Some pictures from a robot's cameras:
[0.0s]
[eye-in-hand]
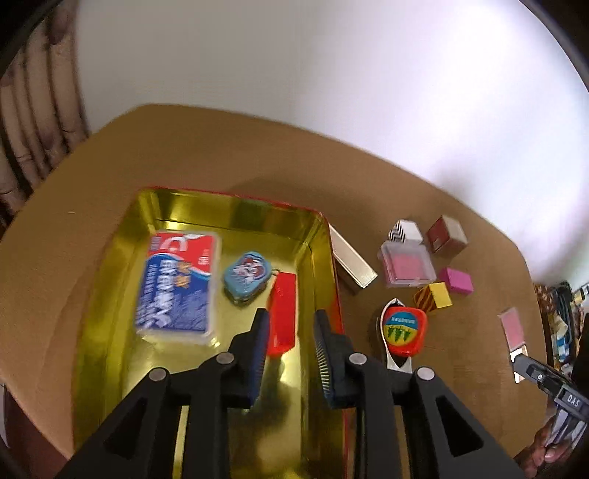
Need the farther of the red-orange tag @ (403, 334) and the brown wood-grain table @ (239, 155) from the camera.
The brown wood-grain table.
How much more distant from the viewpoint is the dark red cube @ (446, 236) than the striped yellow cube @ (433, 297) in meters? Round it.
0.06 m.
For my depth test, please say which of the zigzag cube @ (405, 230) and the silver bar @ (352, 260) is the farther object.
The zigzag cube.
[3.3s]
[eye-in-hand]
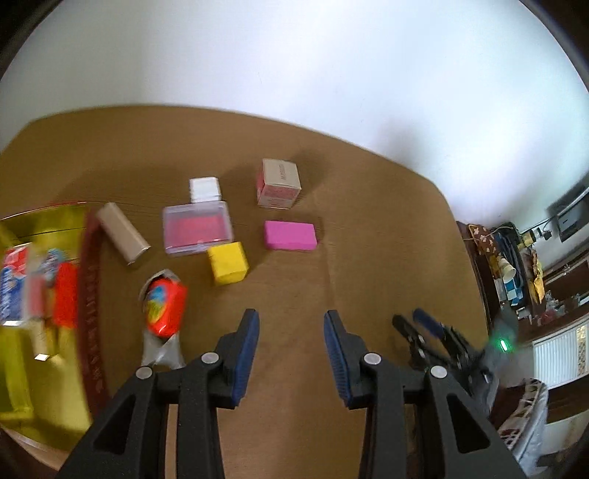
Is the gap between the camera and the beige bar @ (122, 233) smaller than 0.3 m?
Yep.
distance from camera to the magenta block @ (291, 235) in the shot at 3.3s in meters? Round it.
0.28 m.
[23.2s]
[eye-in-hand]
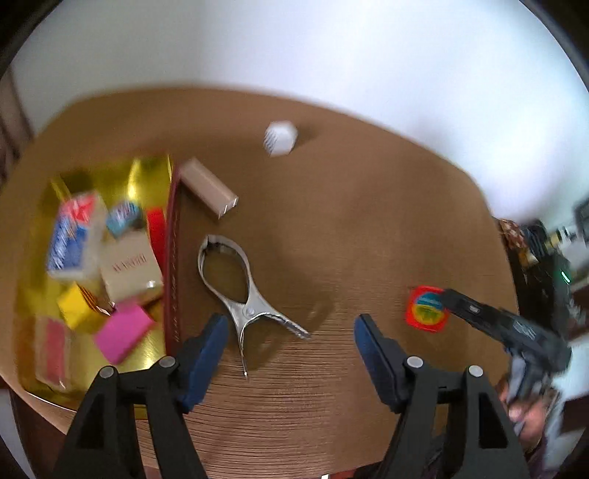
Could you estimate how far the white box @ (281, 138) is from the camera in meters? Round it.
0.27 m.
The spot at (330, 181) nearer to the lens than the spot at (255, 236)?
Nope.
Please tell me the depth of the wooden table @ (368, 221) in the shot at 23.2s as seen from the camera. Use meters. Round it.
0.30 m.
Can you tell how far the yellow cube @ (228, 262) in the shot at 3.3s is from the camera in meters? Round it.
0.22 m.
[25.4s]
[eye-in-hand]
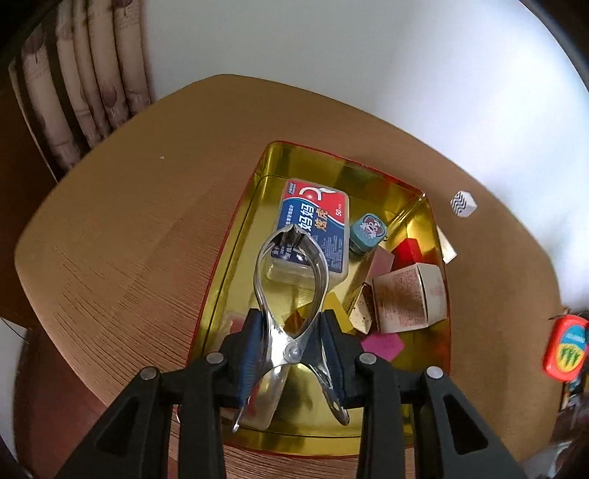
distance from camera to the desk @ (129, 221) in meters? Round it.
0.21 m.
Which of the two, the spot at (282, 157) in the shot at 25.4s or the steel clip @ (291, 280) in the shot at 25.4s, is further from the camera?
The spot at (282, 157) in the shot at 25.4s.
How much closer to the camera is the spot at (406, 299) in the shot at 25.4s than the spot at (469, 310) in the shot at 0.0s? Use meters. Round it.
0.12 m.
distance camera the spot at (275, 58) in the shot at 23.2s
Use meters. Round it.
0.32 m.
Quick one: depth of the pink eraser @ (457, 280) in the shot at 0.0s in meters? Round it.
0.28 m.
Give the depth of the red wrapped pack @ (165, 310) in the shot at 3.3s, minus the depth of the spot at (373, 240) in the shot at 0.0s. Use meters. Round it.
-0.14 m.
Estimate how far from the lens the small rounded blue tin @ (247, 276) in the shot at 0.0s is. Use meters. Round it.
0.19 m.
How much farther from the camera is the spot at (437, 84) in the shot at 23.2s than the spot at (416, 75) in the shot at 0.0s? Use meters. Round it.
0.05 m.
